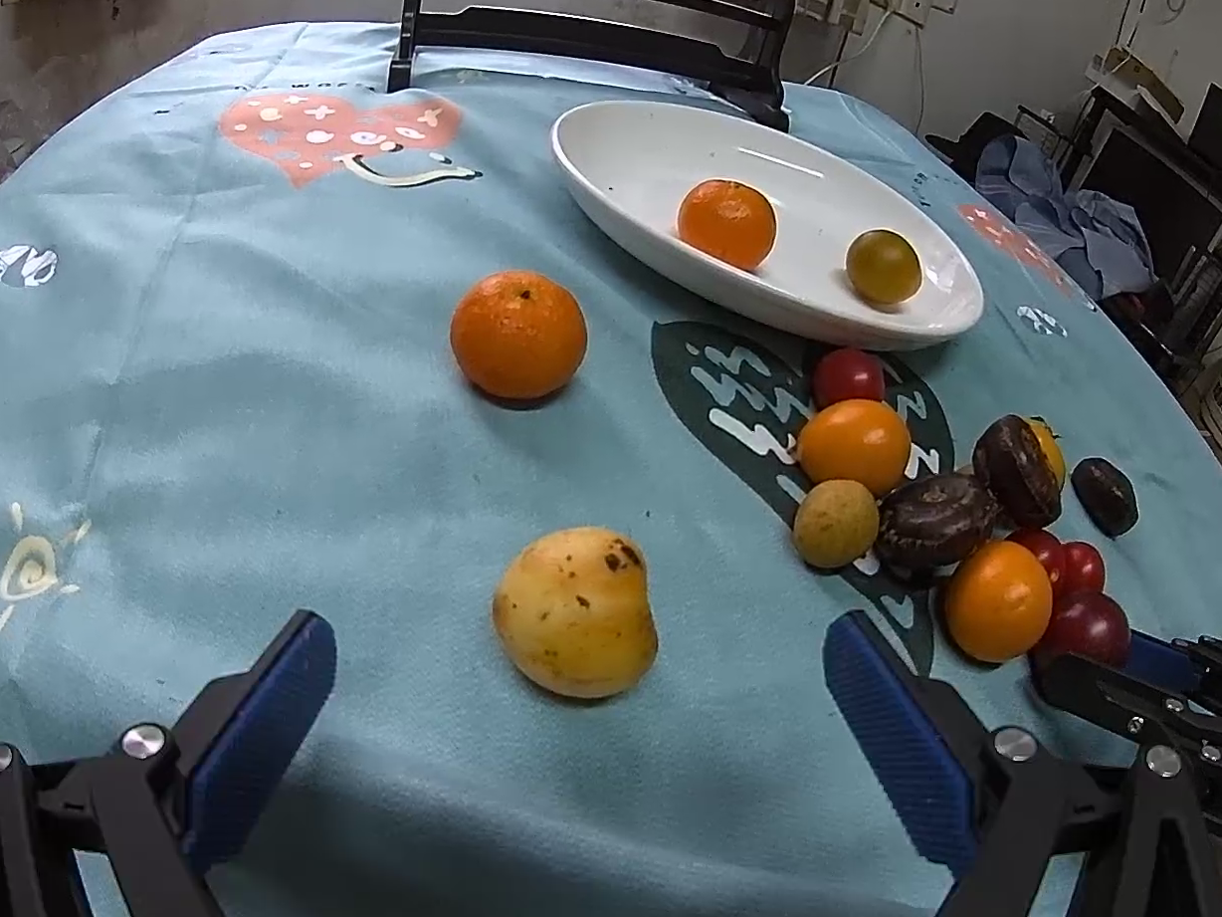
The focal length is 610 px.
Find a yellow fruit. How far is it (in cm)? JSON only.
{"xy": [839, 521], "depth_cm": 16.8}
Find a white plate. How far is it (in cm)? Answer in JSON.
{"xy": [629, 156], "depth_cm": 34.9}
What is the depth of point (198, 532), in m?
0.144
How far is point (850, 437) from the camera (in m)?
0.187
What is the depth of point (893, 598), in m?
0.174
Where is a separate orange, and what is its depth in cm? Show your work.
Pixel: (518, 332)
Endpoints: (450, 336), (586, 336)
Size in pixels = 586 − 450 = 136 px
Real size ≈ 4.4 cm
Depth = focal length × real size ÷ size in pixels = 610 × 4.4 ÷ 136 = 19.7 cm
